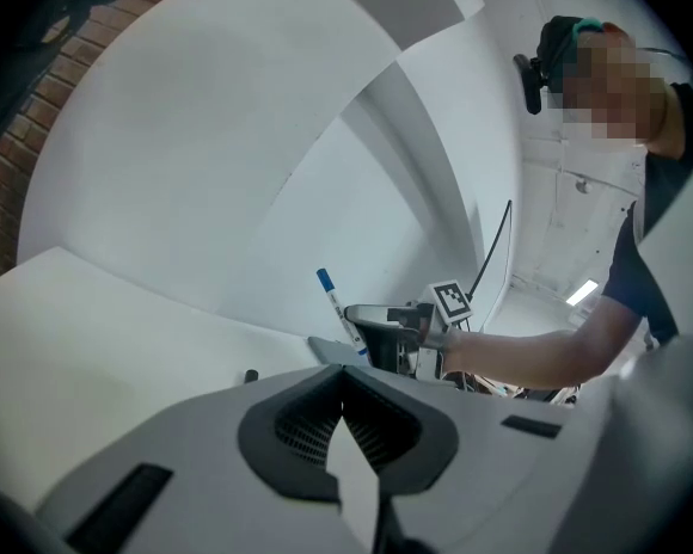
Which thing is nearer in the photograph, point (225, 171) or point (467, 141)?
point (225, 171)

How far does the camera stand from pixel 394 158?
57.7 centimetres

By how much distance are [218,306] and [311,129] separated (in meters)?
0.337

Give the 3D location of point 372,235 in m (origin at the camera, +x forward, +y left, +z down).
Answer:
(0.660, -0.096, -0.154)

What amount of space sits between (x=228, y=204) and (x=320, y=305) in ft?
1.580

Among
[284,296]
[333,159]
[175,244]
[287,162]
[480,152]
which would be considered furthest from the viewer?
[480,152]

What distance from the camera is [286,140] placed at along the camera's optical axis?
23.3cm

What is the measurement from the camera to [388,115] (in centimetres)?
47.4

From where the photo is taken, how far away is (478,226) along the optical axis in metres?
0.868

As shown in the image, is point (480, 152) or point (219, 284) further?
point (480, 152)

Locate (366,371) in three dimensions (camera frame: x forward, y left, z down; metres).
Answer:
(0.095, -0.011, 0.054)

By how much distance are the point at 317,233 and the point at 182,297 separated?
0.390 m

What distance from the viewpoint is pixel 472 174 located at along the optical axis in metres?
0.656

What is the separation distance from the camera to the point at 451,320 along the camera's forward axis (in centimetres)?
22.2

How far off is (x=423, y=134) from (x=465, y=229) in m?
0.559

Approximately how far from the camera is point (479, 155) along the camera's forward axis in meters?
0.653

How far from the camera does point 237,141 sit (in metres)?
0.196

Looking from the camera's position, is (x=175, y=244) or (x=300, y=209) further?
(x=300, y=209)

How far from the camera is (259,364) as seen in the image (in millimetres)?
236

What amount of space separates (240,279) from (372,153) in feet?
1.850

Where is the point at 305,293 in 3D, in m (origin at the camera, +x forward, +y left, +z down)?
(0.592, 0.138, 0.054)

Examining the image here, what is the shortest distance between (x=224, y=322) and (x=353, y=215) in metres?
0.482

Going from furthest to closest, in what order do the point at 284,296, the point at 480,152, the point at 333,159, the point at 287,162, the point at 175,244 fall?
the point at 480,152 > the point at 284,296 > the point at 333,159 > the point at 287,162 > the point at 175,244
